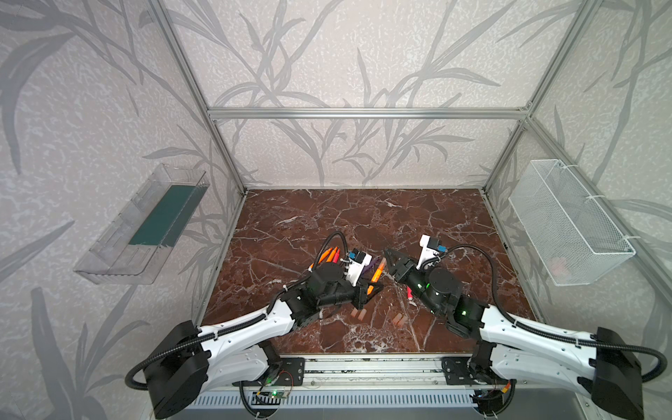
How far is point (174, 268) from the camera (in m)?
0.821
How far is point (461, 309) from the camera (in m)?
0.580
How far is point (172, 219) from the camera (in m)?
0.643
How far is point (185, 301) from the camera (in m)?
0.872
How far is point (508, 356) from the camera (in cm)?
61.1
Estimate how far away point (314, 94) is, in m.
0.933
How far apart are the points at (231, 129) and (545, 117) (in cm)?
117.7
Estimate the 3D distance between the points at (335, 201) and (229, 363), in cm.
77.0
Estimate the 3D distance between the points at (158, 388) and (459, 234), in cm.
102.1
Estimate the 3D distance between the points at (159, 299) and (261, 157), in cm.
64.6
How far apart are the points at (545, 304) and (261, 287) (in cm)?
101.2
